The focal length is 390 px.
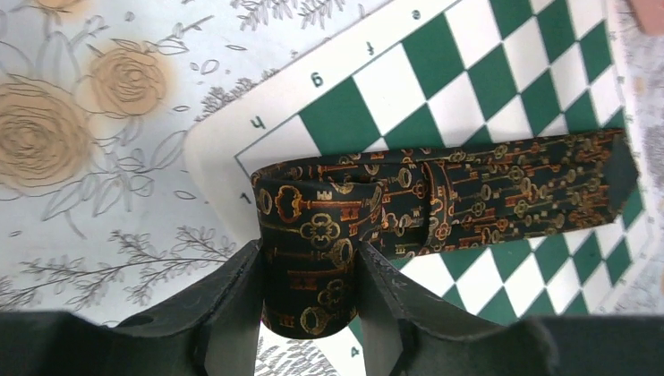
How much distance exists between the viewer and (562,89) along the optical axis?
288mm

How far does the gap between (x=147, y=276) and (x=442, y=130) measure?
17.9 centimetres

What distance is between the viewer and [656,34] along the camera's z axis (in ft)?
1.072

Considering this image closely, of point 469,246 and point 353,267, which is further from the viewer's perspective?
point 469,246

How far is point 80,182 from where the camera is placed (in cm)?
14.6

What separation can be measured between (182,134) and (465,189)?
0.159 metres

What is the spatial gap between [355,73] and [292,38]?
3.8 centimetres

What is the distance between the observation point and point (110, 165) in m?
0.151

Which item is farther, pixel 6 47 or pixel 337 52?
pixel 337 52

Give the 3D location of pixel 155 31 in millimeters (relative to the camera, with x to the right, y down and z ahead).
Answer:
(-72, -63, 155)

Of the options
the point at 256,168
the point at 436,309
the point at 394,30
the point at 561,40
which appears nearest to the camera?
the point at 436,309

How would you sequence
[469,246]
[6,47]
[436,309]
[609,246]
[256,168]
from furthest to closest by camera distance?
1. [609,246]
2. [469,246]
3. [256,168]
4. [6,47]
5. [436,309]

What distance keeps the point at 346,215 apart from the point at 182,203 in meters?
0.081

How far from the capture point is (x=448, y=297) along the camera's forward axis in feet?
0.829

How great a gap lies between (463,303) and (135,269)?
20.5cm

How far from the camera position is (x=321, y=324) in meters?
0.133

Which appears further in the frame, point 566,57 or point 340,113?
point 566,57

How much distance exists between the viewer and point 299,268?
12.7 centimetres

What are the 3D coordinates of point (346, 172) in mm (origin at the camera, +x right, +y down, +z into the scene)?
(7, -7, 187)

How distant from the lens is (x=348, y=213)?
0.418 feet

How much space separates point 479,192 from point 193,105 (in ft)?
0.551

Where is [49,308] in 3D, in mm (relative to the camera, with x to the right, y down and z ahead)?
(-112, 48, 145)

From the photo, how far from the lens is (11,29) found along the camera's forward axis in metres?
0.132
